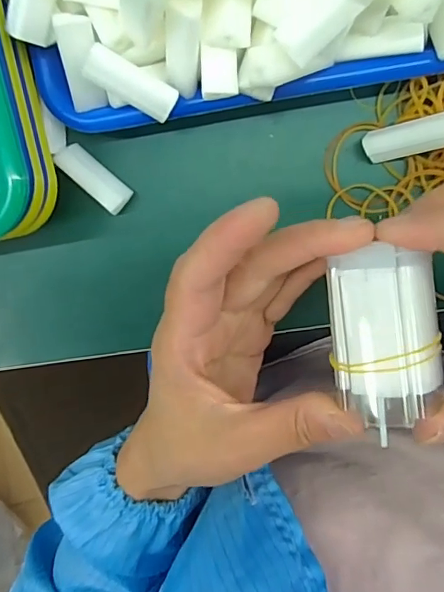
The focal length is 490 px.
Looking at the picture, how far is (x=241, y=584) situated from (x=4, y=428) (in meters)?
0.452

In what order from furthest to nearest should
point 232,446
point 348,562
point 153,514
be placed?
point 153,514
point 348,562
point 232,446

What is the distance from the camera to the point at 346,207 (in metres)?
0.283

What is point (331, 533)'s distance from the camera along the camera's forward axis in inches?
9.33

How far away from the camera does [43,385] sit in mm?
632

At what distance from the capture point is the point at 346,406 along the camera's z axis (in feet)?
0.602

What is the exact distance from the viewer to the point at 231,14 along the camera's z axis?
21.9cm

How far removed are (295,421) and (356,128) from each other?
17.2 centimetres

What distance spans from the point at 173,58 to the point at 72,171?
0.089 metres

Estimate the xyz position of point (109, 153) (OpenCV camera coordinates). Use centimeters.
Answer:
(-6.8, -8.7, 29.6)

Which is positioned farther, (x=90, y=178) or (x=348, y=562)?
(x=90, y=178)

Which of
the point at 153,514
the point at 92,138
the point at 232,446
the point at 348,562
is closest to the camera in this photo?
the point at 232,446

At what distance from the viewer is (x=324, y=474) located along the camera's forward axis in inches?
10.73

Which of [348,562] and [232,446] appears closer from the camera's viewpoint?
[232,446]

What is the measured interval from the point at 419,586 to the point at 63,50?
0.959ft

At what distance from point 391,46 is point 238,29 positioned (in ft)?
0.254

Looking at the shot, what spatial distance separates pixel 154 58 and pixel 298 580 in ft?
0.826

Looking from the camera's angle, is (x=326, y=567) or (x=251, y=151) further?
(x=251, y=151)

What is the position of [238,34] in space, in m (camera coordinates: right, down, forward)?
(0.008, -0.123, 0.225)

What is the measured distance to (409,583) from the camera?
0.703 feet

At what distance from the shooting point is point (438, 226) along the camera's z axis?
0.512 feet

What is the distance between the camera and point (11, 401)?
597 mm

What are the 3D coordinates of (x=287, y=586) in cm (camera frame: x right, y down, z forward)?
(2.8, 12.2, 21.4)
